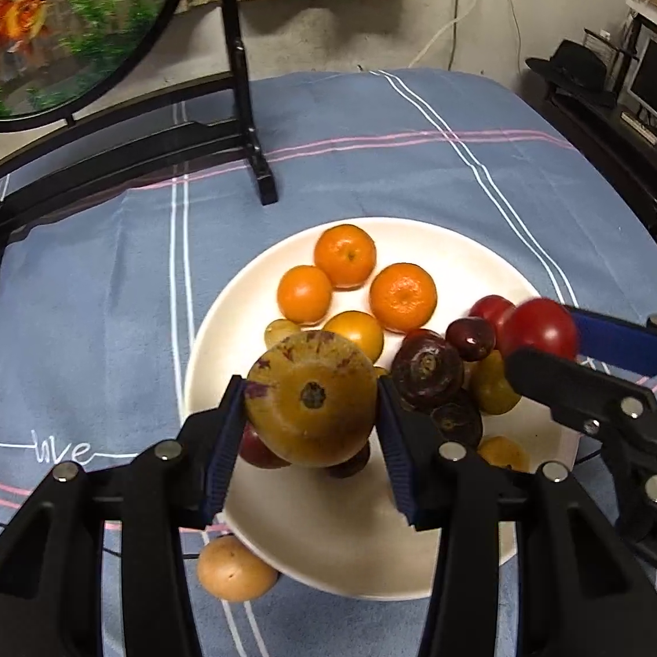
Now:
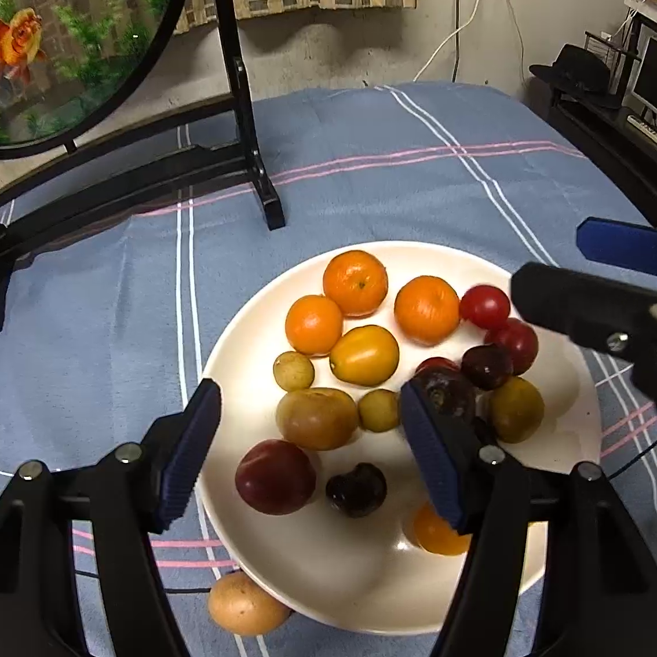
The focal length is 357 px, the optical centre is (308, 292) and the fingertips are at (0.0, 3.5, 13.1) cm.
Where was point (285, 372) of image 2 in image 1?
[276, 339]
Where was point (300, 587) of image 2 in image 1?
[289, 551]
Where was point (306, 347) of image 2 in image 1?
[296, 315]
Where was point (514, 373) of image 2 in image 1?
[495, 347]
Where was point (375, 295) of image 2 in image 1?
[363, 266]
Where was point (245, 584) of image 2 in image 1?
[234, 547]
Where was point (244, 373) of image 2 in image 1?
[236, 339]
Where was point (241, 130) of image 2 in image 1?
[238, 107]
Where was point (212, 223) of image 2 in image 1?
[206, 197]
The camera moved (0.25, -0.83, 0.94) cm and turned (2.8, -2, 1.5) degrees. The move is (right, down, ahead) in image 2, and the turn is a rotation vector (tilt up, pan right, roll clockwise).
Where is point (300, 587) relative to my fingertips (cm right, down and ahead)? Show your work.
In image 1: (289, 551)
Lens distortion: too large to triangulate
Estimated depth ≈ 13.5 cm
Right of the camera ≈ -0.4 cm
Down from the camera ≈ 15.1 cm
Offset = (right, down, depth) − fingertips = (-0.4, 15.1, 13.5) − (0.0, 3.5, 13.1) = (-0.4, 11.6, 0.4) cm
Between the fingers? no
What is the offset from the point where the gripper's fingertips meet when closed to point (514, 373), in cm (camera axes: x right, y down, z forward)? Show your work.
In image 1: (495, 347)
Lens distortion: too large to triangulate
Estimated depth ≈ 19.2 cm
Right of the camera ≈ 12.9 cm
Down from the camera ≈ 5.1 cm
Offset = (right, down, depth) − fingertips = (12.9, 5.1, 19.2) − (0.0, 3.5, 13.1) = (12.9, 1.6, 6.1) cm
Between the fingers? no
